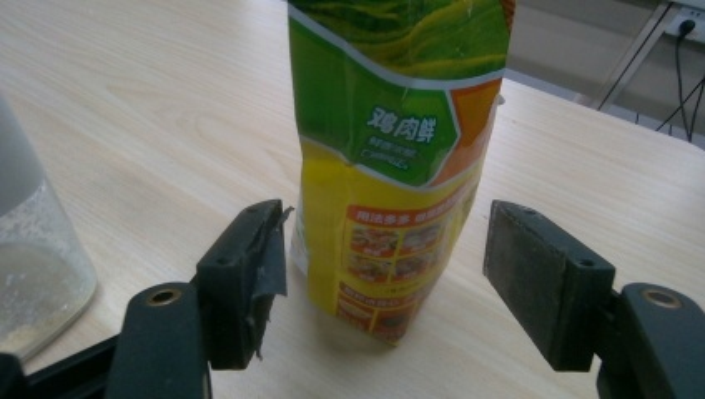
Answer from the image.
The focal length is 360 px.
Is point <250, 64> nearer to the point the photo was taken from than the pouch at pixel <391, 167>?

Nope

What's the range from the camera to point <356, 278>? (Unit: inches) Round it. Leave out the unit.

5

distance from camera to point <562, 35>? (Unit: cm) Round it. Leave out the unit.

129

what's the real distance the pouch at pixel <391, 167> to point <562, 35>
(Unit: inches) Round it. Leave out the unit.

60

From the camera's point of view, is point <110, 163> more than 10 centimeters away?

Yep

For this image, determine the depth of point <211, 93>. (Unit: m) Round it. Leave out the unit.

0.33

